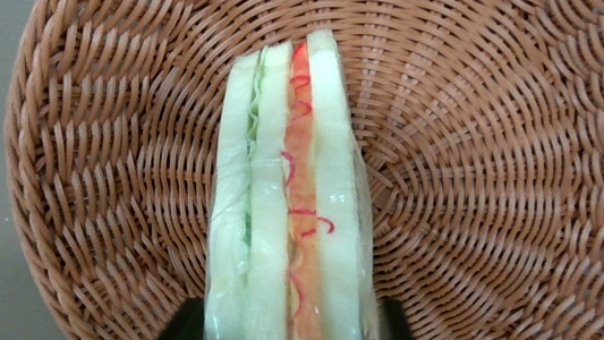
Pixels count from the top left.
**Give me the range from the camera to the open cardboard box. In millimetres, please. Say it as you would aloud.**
not visible

